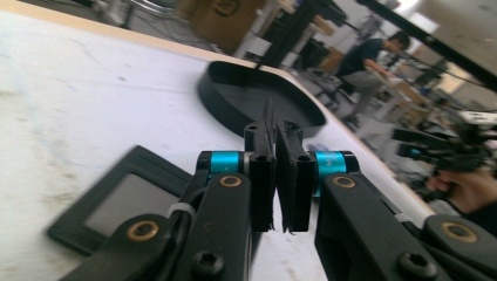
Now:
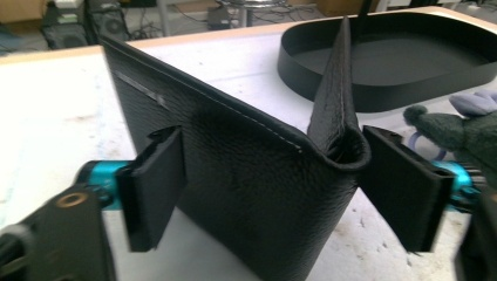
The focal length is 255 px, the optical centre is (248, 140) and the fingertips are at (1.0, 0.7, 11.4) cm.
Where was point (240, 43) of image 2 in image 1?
[162, 57]
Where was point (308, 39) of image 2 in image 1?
[221, 74]
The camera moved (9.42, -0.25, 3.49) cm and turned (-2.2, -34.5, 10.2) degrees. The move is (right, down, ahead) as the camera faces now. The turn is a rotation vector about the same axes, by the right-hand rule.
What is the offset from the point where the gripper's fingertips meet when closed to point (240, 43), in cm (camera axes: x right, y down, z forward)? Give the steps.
In image 1: (162, 57)
Lens distortion: small
Corrected for the turn = (162, 57) rotated by (2.2, 34.5, -10.2) degrees = (305, 51)
Disparity in x = 305 - 240 = 65 px
Pixels from centre = 305 - 248 = 57 px
Depth = (focal length * move right - pixels from centre * move ahead) / disparity = (255 * 9.42 - 57 * 3.49) / 65 = (2402.1 - 198.93) / 65 = 2203.17 / 65 = 33.9 cm
Right of the camera = (x - centre x) * depth / focal length = (240 - 248) * 33.9 / 255 = -1.1 cm
Down from the camera = (y - centre y) * depth / focal length = (43 - 140) * 33.9 / 255 = -12.9 cm
From the fingertips = (right, down, depth) - fingertips = (-1.1, -12.9, 33.9) - (1.0, 0.7, 11.4) = (-2.1, -13.6, 22.5) cm
Would closing now pinch that exact spot? no
